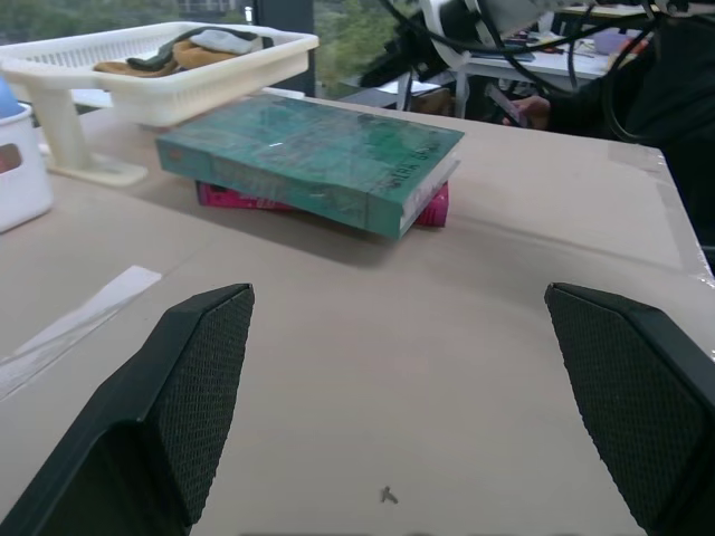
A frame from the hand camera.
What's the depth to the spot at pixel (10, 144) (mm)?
319 millimetres.

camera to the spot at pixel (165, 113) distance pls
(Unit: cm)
41.3 centimetres.

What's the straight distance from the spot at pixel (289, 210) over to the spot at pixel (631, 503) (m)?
0.355 metres.

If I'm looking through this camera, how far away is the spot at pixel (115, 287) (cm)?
29.4 centimetres.

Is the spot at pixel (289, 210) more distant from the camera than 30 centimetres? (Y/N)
Y.

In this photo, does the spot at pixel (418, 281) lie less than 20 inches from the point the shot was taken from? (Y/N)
Y.

